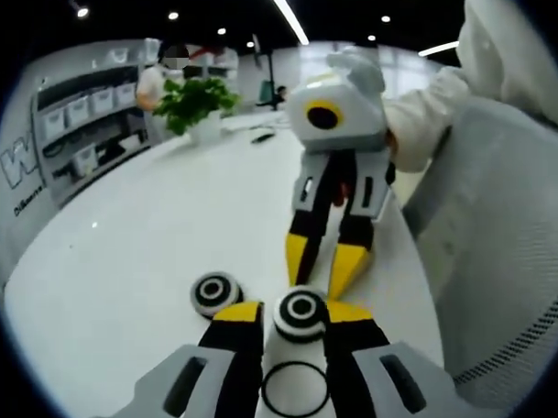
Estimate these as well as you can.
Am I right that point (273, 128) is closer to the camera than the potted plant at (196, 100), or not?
No.
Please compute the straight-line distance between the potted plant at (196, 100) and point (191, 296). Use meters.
It's about 0.693 m.
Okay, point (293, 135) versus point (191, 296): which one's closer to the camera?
Looks like point (191, 296).
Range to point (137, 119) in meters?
Approximately 2.055 m.
